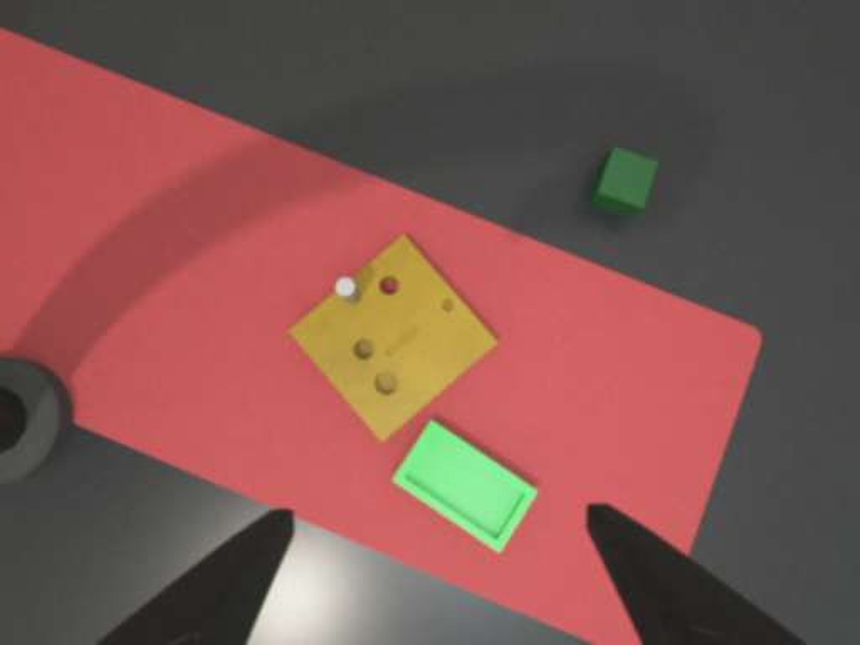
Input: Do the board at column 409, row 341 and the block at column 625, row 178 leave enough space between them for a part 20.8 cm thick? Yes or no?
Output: no
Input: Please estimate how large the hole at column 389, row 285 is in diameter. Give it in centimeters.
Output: 1.4
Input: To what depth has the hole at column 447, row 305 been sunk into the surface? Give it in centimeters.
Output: 0.6
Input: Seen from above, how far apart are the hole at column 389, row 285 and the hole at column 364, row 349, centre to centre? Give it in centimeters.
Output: 5.0
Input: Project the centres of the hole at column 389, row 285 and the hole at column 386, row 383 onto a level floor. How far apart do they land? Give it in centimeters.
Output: 7.1
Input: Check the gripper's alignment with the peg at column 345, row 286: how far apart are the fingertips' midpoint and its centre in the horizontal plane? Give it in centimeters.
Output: 11.0
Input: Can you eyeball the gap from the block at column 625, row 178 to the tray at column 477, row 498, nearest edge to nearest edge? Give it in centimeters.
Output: 20.3
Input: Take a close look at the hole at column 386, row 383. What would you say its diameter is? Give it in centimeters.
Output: 1.7
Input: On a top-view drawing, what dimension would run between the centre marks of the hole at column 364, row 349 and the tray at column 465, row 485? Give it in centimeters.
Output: 12.1
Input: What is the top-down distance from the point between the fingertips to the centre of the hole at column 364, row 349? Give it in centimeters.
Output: 7.3
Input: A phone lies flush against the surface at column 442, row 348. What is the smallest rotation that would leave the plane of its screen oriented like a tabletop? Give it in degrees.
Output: 0
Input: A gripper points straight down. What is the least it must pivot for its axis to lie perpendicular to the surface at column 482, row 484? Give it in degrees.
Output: 0
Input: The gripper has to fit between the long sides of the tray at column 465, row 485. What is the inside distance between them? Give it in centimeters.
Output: 3.8
